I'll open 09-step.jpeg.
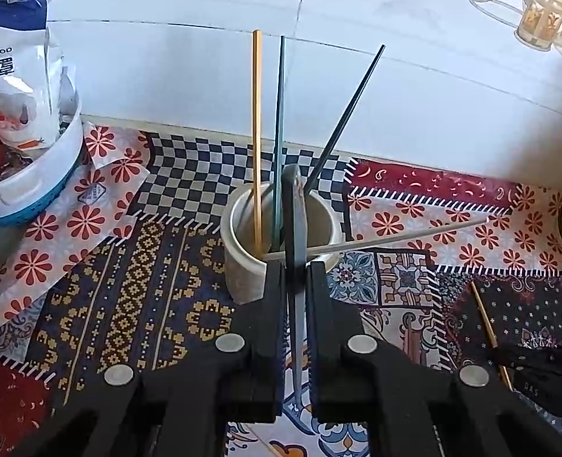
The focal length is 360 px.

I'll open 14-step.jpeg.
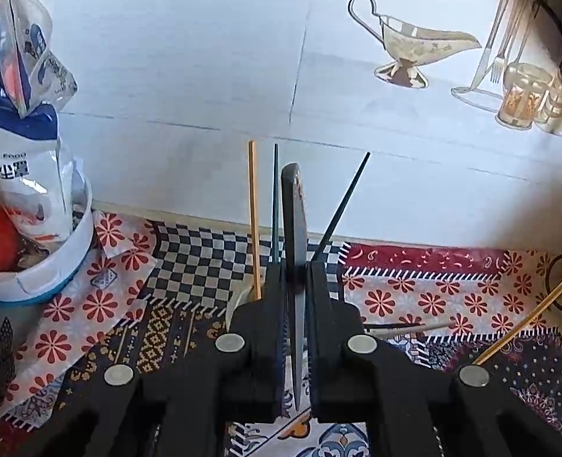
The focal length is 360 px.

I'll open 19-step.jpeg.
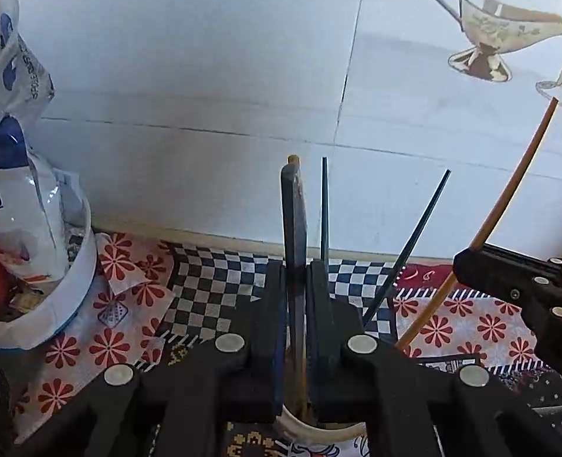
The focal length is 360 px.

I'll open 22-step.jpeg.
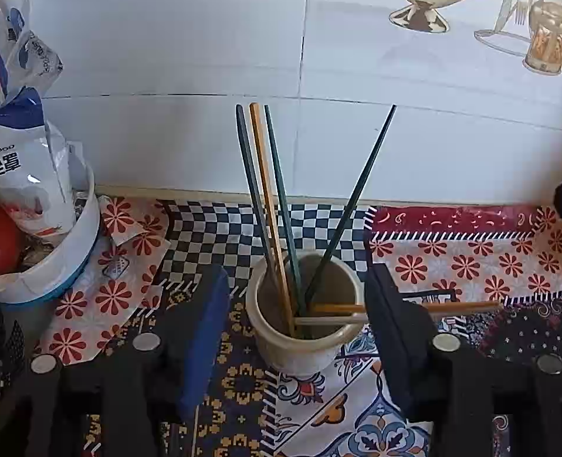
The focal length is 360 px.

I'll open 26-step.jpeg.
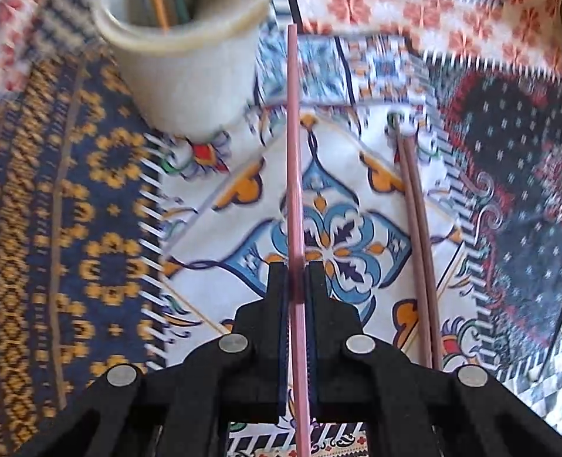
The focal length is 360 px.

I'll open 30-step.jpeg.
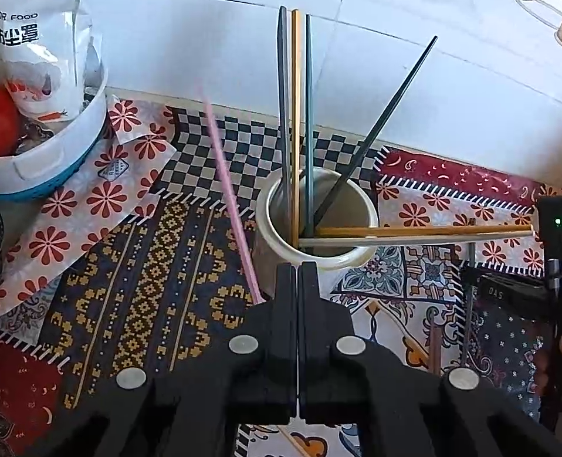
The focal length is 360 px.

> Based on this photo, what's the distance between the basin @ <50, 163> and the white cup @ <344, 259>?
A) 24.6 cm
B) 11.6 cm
A) 24.6 cm
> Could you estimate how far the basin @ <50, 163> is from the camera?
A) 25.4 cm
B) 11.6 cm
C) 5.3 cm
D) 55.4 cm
A) 25.4 cm
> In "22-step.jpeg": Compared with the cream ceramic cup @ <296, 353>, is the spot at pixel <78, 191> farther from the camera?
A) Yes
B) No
A) Yes
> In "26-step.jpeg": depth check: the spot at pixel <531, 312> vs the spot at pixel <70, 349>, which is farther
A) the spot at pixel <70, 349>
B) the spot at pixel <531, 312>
B) the spot at pixel <531, 312>
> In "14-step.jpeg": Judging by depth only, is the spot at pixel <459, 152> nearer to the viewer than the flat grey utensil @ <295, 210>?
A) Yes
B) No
B) No
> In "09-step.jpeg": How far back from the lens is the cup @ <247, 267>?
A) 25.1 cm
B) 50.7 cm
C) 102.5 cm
A) 25.1 cm
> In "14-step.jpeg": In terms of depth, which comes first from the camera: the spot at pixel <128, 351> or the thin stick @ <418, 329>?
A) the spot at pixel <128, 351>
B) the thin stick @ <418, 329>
A) the spot at pixel <128, 351>
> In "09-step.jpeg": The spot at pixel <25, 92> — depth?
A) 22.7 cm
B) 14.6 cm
A) 22.7 cm
